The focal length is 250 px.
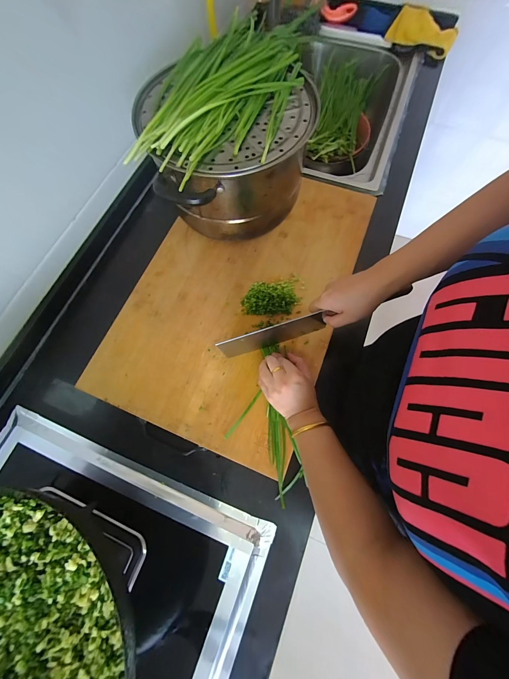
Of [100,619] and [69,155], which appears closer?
[100,619]

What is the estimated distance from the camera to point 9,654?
0.856ft

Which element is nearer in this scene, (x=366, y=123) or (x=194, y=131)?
(x=194, y=131)

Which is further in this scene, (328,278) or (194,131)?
(328,278)

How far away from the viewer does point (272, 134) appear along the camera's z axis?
1.219 ft

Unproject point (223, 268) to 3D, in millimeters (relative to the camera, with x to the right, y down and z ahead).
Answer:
(-62, -144, 513)

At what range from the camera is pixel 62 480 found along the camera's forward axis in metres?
0.41

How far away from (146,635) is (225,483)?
0.30 m

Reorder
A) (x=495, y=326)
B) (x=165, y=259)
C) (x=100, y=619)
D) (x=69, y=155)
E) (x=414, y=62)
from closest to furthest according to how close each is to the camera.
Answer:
(x=495, y=326)
(x=100, y=619)
(x=165, y=259)
(x=69, y=155)
(x=414, y=62)

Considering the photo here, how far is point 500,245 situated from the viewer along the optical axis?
0.17m

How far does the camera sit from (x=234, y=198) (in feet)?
1.32

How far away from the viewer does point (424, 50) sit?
0.70 m

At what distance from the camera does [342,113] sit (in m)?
0.81

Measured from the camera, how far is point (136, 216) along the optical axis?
598mm

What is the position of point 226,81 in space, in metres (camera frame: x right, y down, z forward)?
(-0.042, -0.384, 0.378)

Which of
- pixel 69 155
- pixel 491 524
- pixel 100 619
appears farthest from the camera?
pixel 69 155

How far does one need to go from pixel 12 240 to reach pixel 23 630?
2.427ft

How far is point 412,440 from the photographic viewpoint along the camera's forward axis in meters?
0.17

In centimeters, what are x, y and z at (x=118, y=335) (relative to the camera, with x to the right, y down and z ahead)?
(-25.2, -0.7, 47.1)

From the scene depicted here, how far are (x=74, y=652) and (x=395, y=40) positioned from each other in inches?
56.18

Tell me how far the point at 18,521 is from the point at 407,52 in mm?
1360

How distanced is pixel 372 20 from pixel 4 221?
1165 mm
